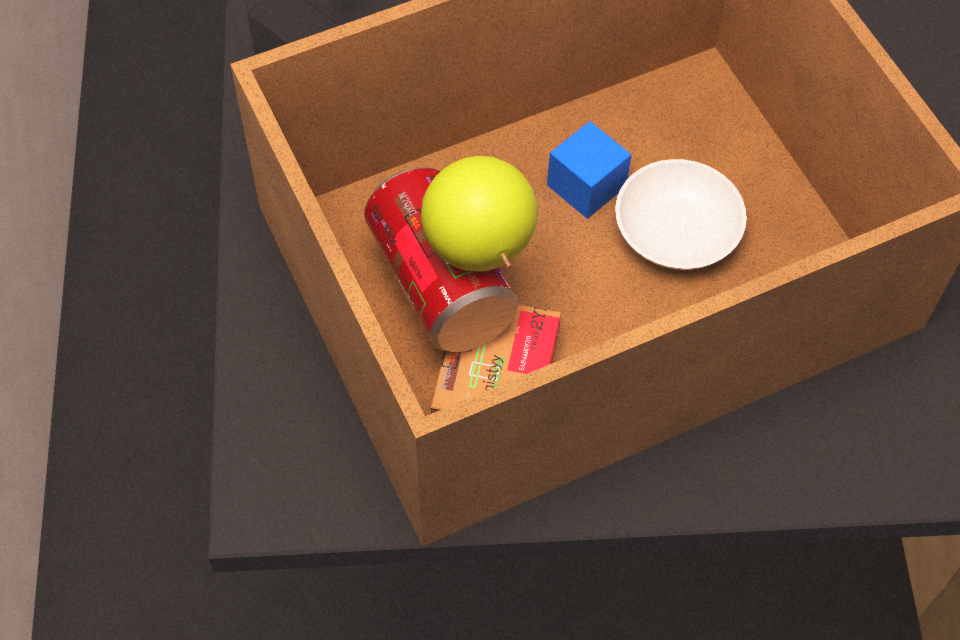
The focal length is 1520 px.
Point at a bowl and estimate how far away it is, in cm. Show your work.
Location: (680, 214)
Opposite edges: (616, 214), (745, 214)
Size in pixels = 745 - 616 = 129 px
Actual size ≈ 9.5 cm
Distance = focal length * actual size / size in pixels = 1520 * 9.5 / 129 = 111.9 cm
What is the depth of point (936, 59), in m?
1.229
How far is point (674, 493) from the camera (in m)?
1.039
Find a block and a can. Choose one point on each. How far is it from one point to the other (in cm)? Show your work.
Block: at (588, 169), depth ≈ 111.5 cm
Can: at (430, 280), depth ≈ 101.7 cm
Difference in the image plane ≈ 14.1 cm
Depth difference = 111.5 - 101.7 = 9.8 cm
Total distance = sqrt(difference in the image plane^2 + depth difference^2) = sqrt(14.1^2 + 9.8^2) = 17.2 cm
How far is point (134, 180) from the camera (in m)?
2.136
